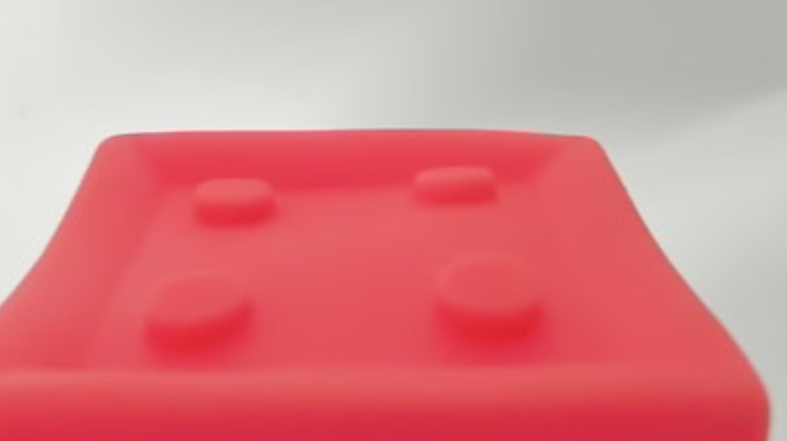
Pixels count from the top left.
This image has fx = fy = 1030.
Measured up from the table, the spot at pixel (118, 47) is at 0.0 cm.
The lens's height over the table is 20.9 cm.
